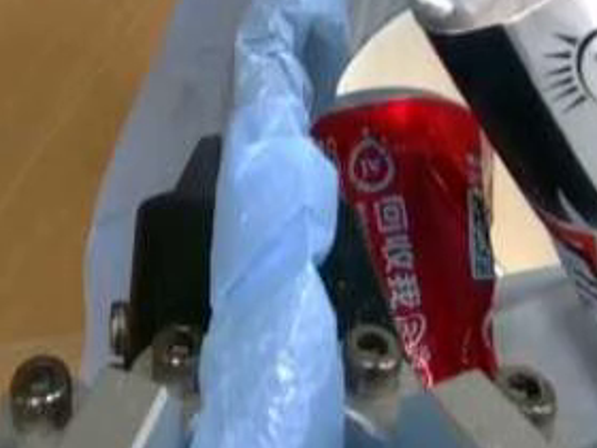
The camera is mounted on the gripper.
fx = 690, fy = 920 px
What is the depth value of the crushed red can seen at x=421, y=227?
around 14.4 cm

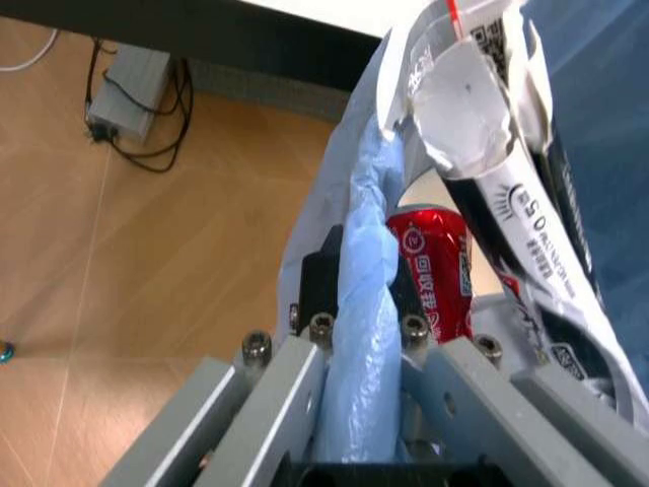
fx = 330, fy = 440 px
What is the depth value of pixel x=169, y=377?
around 76.7 cm

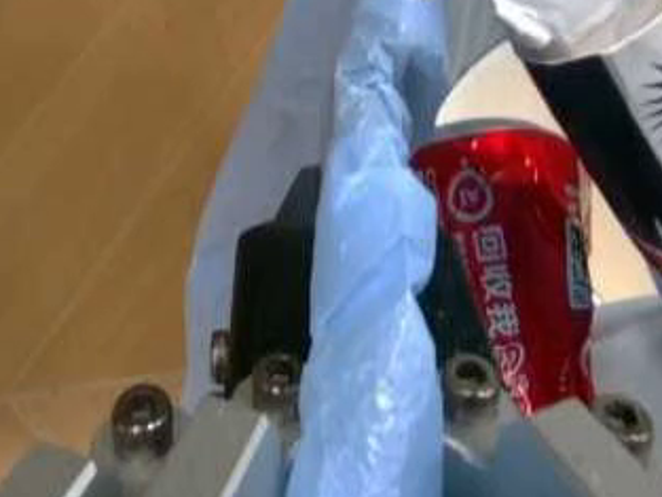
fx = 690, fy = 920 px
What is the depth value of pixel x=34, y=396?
around 60.8 cm

